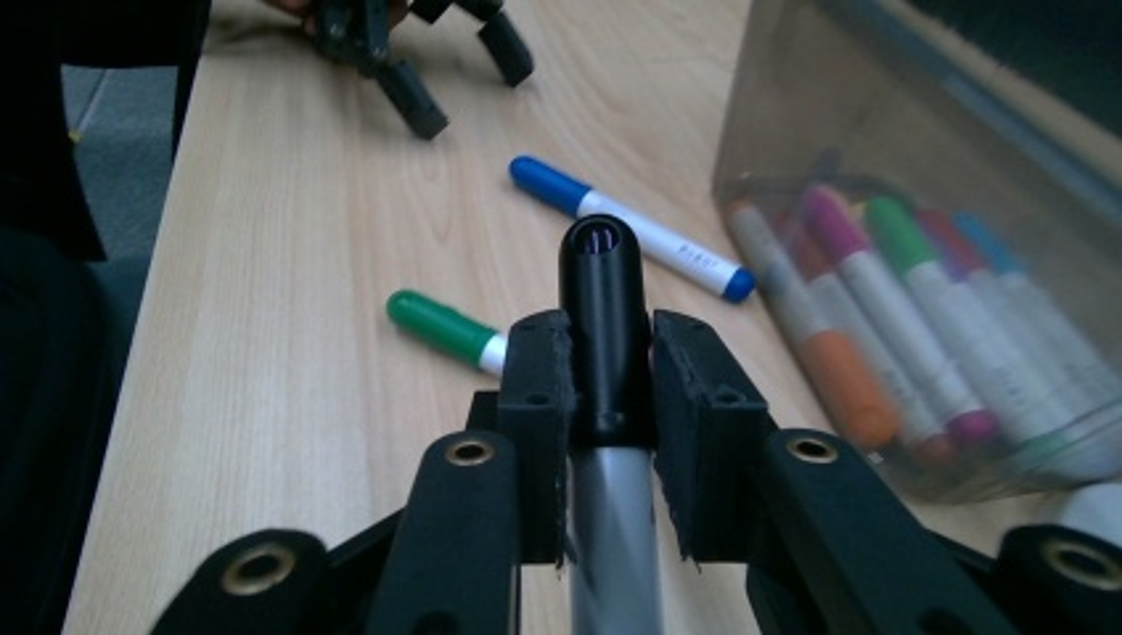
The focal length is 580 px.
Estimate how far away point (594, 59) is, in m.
0.41
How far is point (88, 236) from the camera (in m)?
0.44
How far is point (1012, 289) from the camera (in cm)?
15.2
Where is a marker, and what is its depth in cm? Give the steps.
Position in the image: (554, 189)
Opposite edges: (511, 164), (749, 291)
Size in pixels = sqrt((749 - 511)^2 + (291 - 164)^2) = 270 px
Physical size: about 13.3 cm
Distance from the camera = focal length * physical size / size in pixels = 580 * 13.3 / 270 = 28.6 cm
